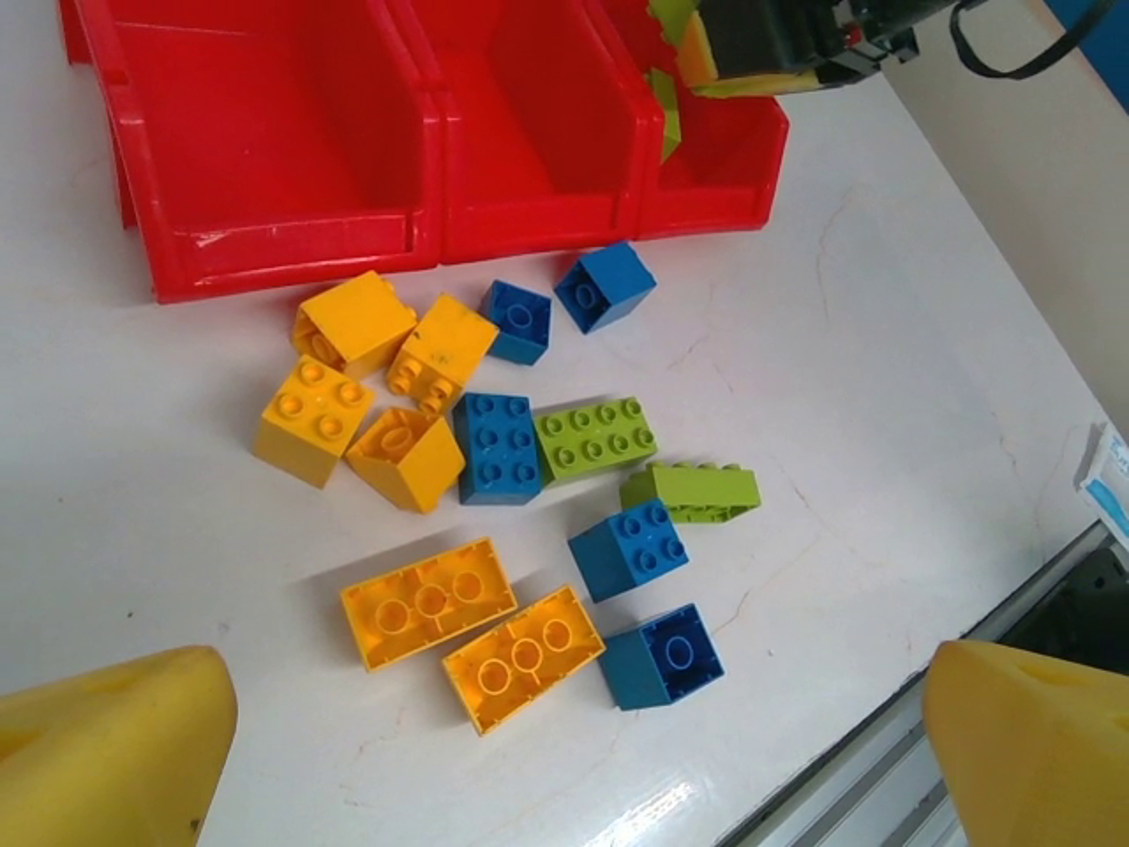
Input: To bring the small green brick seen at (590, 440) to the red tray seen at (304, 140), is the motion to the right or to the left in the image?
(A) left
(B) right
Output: A
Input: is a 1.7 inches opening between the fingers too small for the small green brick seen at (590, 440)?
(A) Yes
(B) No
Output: B
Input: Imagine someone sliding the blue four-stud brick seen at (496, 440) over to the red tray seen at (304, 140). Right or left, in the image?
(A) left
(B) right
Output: A
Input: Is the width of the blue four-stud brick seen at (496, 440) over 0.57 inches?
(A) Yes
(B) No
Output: A
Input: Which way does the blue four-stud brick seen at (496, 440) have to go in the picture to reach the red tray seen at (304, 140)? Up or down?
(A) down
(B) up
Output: B
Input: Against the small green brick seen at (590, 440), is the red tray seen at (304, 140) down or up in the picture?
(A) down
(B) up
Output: B
